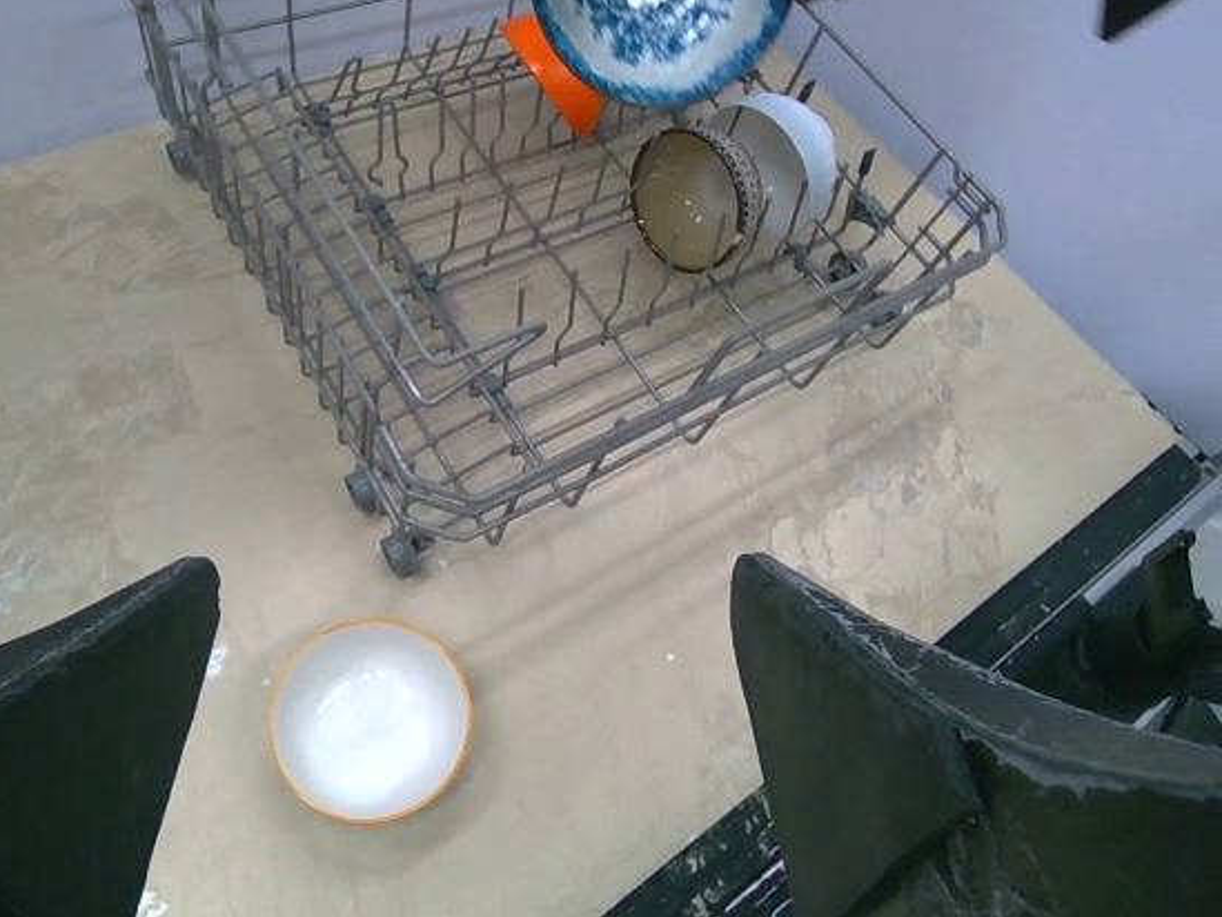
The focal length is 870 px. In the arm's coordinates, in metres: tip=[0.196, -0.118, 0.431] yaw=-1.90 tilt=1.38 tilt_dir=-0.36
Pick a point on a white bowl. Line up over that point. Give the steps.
White bowl: at (372, 697)
Spot straight below the gripper: (393, 837)
Error right in the image ≈ -0.019 m
Error up in the image ≈ 0.076 m
Image right, in the arm's axes = (cos(yaw), sin(yaw)) = (cos(-1.90), sin(-1.90)) = (-0.323, -0.946)
Image up, in the arm's axes = (-sin(yaw), cos(yaw)) = (0.946, -0.323)
Move = error right × image right + error up × image up = -0.019 × (-0.323, -0.946) + 0.076 × (0.946, -0.323) = (0.078, -0.007) m
New position = tip + move = (0.196, -0.118) + (0.078, -0.007) = (0.274, -0.125) m
Length of the move = √(0.078² + (-0.007)²) = 0.078 m
Lined up before the move (within 0.02 m)? 0.078 ≥ 0.02, so no
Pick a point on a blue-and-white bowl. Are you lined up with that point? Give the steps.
Blue-and-white bowl: at (655, 10)
Spot straight below the gripper: (393, 837)
Error right in the image ≈ 0.091 m
Error up in the image ≈ 0.336 m
Image right, in the arm's axes = (cos(yaw), sin(yaw)) = (cos(-1.90), sin(-1.90)) = (-0.323, -0.946)
Image up, in the arm's axes = (-sin(yaw), cos(yaw)) = (0.946, -0.323)
Move = error right × image right + error up × image up = 0.091 × (-0.323, -0.946) + 0.336 × (0.946, -0.323) = (0.288, -0.195) m
New position = tip + move = (0.196, -0.118) + (0.288, -0.195) = (0.484, -0.313) m
Length of the move = √(0.288² + (-0.195)²) = 0.348 m
Lined up (within 0.02 m)? 0.348 ≥ 0.02, so no
